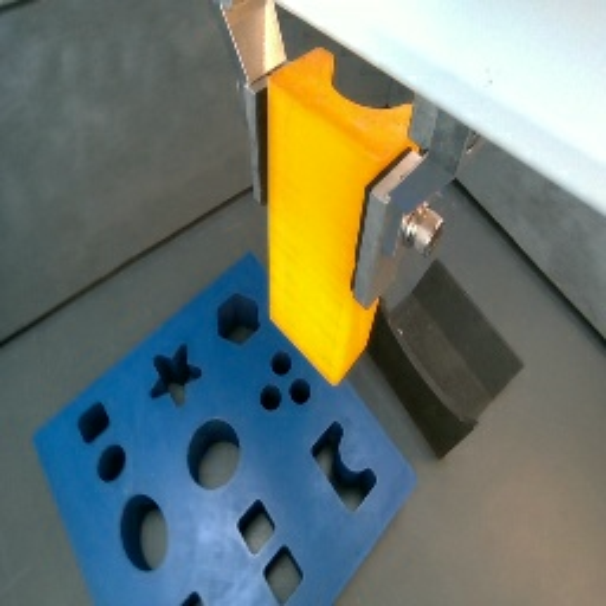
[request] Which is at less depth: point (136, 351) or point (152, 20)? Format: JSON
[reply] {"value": "point (136, 351)"}
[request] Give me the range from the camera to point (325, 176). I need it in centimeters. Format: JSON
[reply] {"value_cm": 12.7}
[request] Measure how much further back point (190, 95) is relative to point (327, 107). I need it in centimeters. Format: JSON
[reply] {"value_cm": 30.8}
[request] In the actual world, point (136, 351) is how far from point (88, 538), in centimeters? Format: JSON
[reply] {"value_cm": 11.8}
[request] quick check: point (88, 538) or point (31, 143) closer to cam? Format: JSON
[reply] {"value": "point (88, 538)"}
